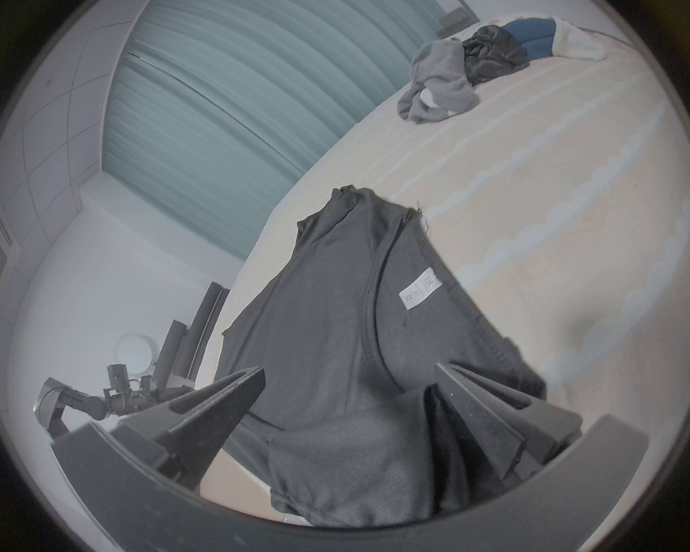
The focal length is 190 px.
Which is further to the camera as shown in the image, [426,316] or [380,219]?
[380,219]

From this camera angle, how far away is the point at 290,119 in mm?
1121

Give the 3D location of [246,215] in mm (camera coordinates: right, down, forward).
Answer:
(-1094, -679, 1877)

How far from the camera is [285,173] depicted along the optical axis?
149.7 centimetres

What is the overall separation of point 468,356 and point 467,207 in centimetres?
12.2

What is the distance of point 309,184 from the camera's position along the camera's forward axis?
74.1cm

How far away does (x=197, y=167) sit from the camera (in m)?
1.362

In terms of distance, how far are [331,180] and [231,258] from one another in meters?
2.416

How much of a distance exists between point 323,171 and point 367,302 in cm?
68.9

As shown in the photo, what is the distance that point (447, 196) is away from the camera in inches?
6.33

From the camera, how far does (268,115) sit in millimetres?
1081

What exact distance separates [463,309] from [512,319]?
0.030m

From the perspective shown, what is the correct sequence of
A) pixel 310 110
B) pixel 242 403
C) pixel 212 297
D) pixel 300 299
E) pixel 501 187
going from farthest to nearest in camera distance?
pixel 212 297 > pixel 310 110 > pixel 300 299 > pixel 501 187 > pixel 242 403

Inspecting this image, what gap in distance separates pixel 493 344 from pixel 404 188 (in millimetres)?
205

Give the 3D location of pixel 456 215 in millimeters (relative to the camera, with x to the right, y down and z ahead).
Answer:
(98, -53, 143)

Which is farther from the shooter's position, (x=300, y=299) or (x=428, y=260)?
(x=300, y=299)

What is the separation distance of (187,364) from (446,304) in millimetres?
2407

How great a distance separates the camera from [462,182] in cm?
15.3

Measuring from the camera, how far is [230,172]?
1.457 meters

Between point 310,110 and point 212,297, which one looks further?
point 212,297

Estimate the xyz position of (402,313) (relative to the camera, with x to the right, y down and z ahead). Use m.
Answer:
(0.044, 0.029, 0.137)

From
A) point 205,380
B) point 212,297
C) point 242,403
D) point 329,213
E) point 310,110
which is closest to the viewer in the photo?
point 242,403

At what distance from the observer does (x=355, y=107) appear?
1.053 meters
